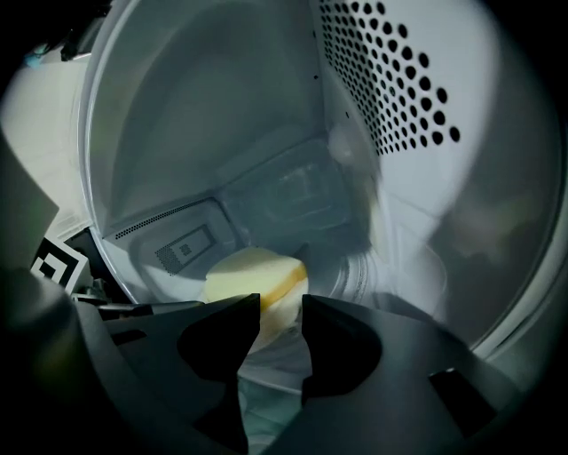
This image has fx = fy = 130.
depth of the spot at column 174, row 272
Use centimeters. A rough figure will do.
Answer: Approx. 20 centimeters
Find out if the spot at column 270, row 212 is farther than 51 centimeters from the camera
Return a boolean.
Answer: False
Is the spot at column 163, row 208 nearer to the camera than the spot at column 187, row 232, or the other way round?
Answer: The spot at column 163, row 208
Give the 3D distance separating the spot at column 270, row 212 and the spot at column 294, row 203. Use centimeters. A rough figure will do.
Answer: Approx. 6 centimeters
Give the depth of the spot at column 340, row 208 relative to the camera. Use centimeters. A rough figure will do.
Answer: Approx. 24 centimeters
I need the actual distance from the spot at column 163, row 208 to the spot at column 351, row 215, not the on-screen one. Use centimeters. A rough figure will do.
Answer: Approx. 34 centimeters
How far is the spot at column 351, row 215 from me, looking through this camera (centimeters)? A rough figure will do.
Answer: Approx. 23 centimeters
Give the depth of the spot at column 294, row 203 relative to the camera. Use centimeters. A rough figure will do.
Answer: Approx. 27 centimeters
